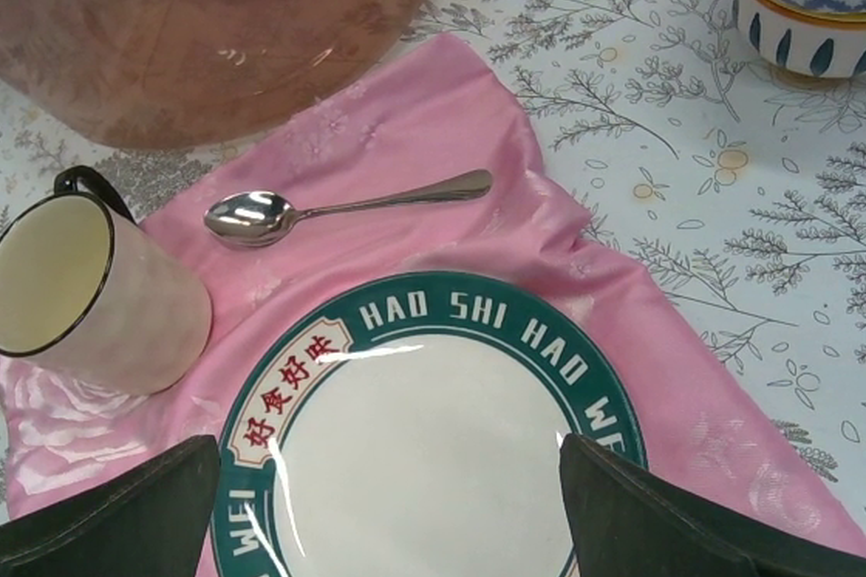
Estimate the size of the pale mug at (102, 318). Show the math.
Real size ≈ 11.4 cm
Edge pixels: (10, 226), (169, 385)
Size in pixels = √((169 - 10)² + (385 - 226)²) = 225 px
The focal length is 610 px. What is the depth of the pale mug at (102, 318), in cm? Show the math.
Distance = focal length · real size / size in pixels = 610 · 11.4 / 225 = 30.9 cm
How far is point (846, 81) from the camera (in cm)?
28.1
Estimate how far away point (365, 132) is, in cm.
34.8
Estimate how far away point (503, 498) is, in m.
0.265
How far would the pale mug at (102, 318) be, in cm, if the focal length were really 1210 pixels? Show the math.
Distance = focal length · real size / size in pixels = 1210 · 11.4 / 225 = 61.3 cm
